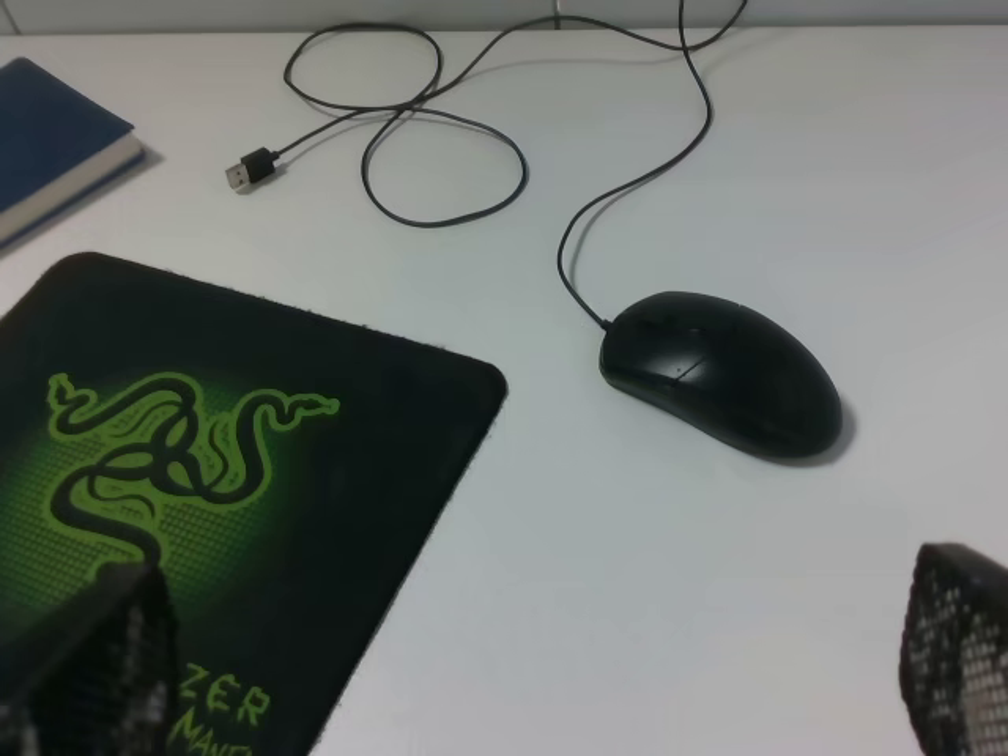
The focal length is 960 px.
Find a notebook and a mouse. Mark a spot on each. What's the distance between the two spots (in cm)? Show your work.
Notebook: at (65, 145), depth ≈ 58.7 cm
Mouse: at (698, 355), depth ≈ 42.1 cm
Gap in the image plane ≈ 37.5 cm
Depth gap = 58.7 − 42.1 = 16.6 cm
Distance = √(gap in the image plane² + depth gap²) = √(37.5² + 16.6²) = 41.0 cm
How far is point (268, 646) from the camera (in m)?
0.39
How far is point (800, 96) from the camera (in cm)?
57.9
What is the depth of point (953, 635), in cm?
12.4
